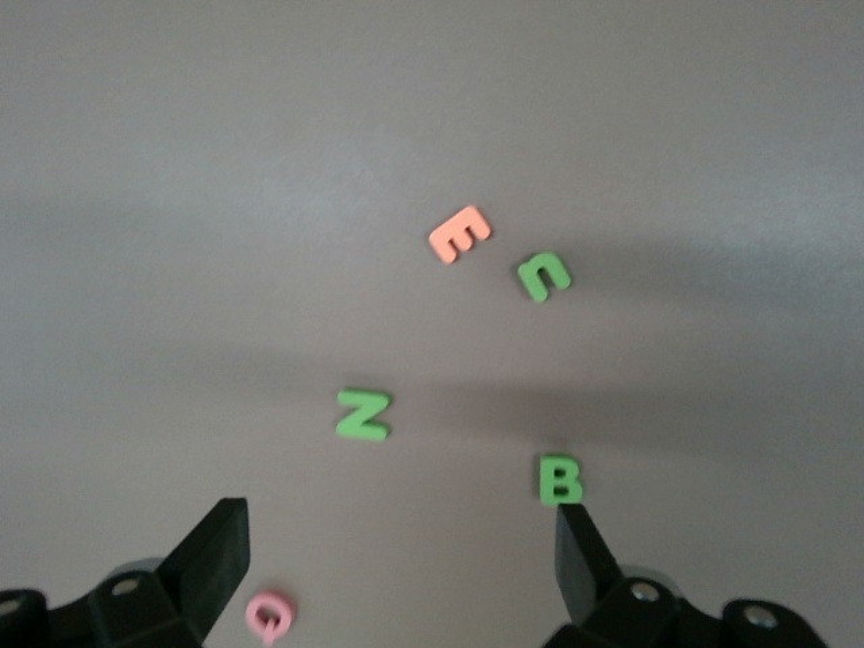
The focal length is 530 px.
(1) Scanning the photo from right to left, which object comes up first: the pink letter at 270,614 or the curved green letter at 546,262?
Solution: the curved green letter
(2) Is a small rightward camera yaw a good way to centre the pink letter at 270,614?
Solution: no
